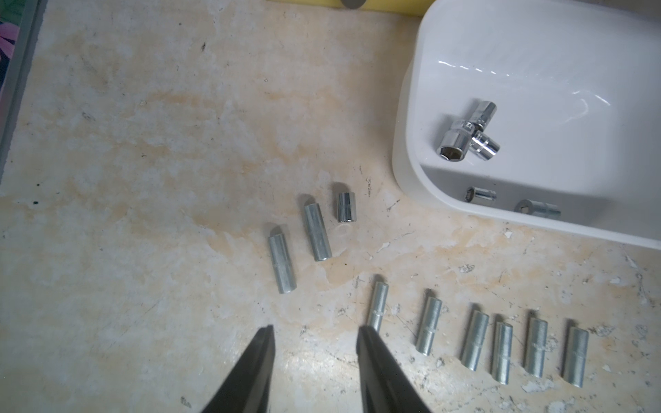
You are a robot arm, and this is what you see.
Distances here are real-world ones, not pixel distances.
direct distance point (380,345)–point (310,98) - 214 mm
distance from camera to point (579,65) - 211 mm
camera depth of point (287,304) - 211 mm
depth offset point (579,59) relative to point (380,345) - 124 mm
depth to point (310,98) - 232 mm
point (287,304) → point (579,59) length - 333 mm
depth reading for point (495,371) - 206 mm
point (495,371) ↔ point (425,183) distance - 181 mm
